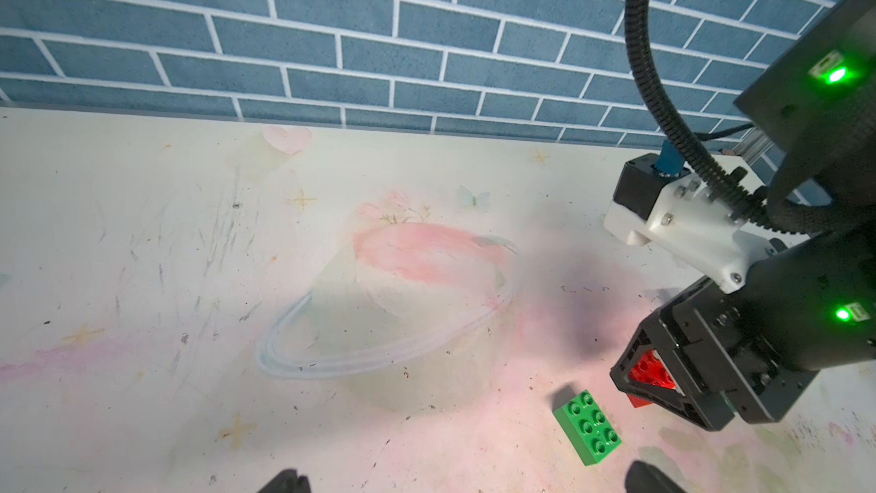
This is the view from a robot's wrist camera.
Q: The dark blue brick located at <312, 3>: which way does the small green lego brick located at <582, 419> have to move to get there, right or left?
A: left
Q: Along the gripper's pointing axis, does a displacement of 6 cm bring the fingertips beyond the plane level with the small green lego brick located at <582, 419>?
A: no
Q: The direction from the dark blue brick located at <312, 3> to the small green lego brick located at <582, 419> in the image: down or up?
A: down
